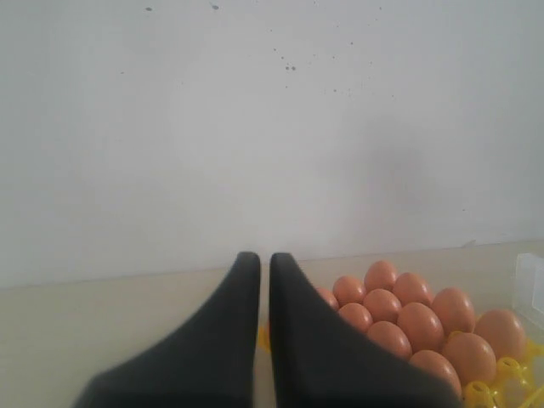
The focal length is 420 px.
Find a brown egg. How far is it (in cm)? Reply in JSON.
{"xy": [469, 353], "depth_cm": 35.1}
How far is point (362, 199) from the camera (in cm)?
69.0
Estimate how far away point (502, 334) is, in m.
0.383
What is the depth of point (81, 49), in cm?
60.0
